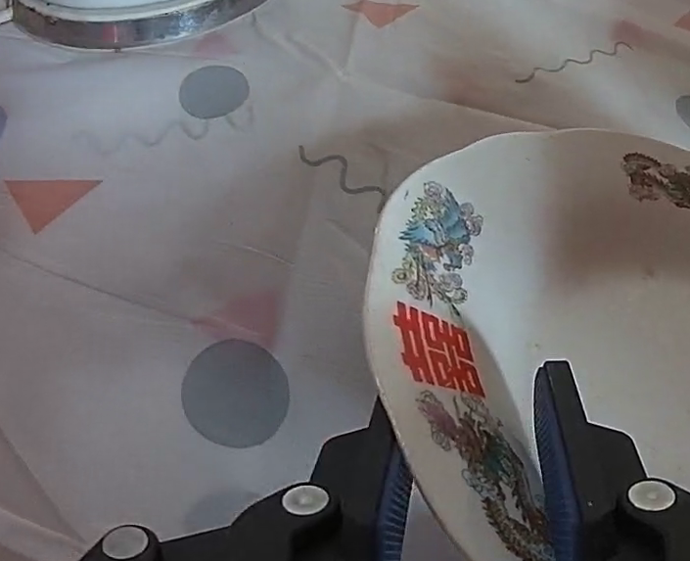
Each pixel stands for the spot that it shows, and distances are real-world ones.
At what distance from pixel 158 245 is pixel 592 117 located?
0.606ft

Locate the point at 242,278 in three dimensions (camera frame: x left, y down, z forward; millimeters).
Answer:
(32, 0, 184)

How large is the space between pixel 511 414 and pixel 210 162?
5.31 inches

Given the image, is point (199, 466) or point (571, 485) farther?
point (199, 466)

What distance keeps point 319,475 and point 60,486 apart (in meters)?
0.095

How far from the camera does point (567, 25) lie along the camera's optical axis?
0.274 m

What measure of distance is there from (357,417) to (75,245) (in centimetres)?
10.5

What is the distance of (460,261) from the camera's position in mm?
148

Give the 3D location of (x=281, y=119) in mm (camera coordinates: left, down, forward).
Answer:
(25, -59, 218)

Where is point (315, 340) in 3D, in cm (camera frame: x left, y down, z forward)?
(0.9, 1.7, 17.6)

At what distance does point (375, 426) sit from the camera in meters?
0.104

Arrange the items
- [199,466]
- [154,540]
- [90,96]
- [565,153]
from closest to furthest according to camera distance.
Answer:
[154,540]
[199,466]
[565,153]
[90,96]

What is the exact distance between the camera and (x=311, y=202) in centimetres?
20.0

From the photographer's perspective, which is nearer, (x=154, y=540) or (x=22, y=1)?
(x=154, y=540)

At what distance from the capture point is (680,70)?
0.268 m

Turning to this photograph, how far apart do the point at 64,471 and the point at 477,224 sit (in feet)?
0.437

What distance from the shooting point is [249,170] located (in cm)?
20.5

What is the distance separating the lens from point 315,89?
0.228 metres

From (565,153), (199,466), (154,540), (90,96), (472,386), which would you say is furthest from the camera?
(90,96)

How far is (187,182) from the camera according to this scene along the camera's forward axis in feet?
0.656

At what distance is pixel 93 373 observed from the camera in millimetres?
164

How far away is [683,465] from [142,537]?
130 mm

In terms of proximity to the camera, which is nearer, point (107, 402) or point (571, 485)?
point (571, 485)
